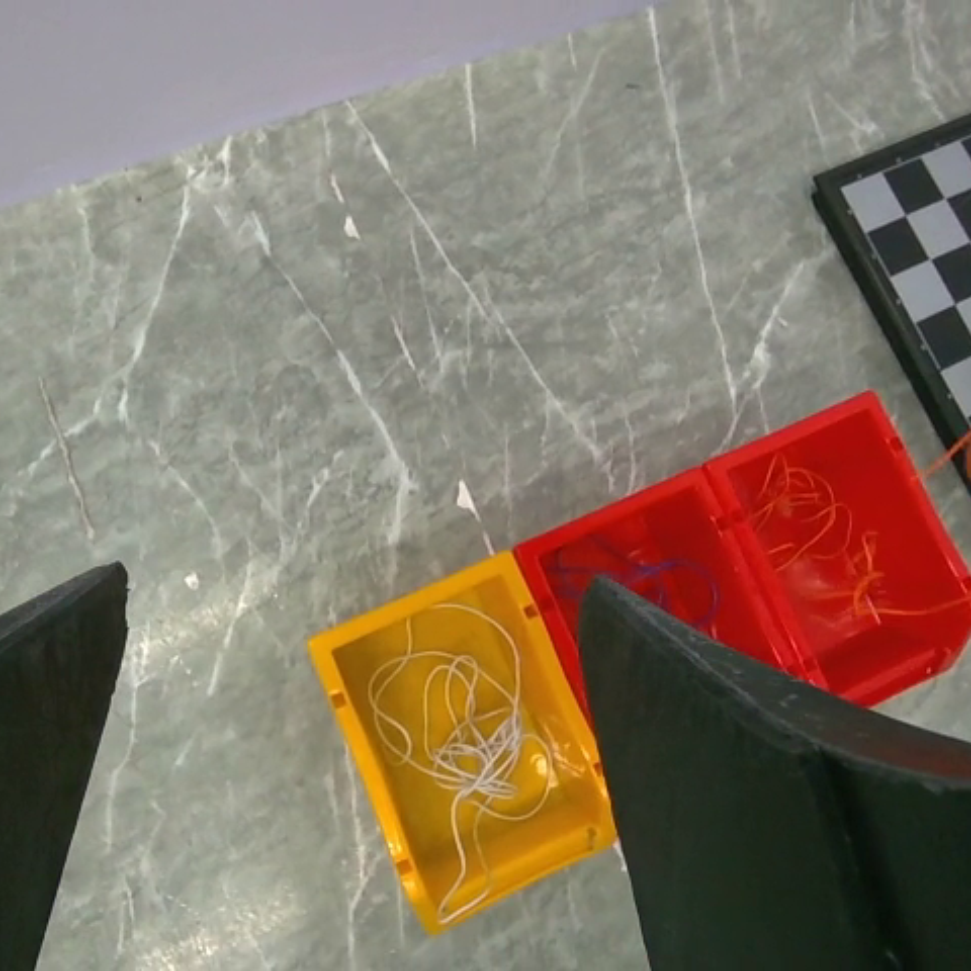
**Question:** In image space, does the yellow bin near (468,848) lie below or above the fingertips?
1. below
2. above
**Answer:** 1.

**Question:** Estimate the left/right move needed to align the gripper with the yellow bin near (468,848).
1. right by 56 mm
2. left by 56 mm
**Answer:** 1.

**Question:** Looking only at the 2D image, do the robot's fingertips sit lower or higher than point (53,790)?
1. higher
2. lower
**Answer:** 1.

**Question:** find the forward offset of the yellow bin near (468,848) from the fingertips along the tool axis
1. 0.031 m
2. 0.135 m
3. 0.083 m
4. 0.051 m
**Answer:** 4.

